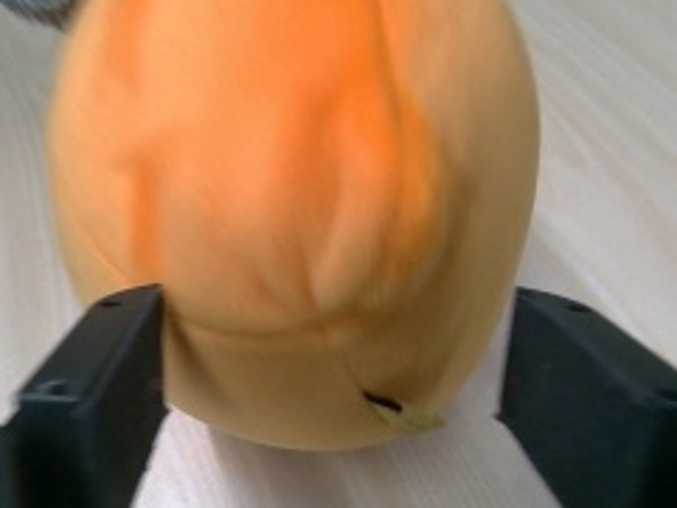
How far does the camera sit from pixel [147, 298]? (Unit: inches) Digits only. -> 3.6
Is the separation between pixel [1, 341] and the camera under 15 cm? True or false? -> false
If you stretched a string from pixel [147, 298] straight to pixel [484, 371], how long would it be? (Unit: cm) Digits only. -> 13.2
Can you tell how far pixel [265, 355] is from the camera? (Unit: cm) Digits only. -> 9.7
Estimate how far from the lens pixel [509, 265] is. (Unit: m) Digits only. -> 0.126
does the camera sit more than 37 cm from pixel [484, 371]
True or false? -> false
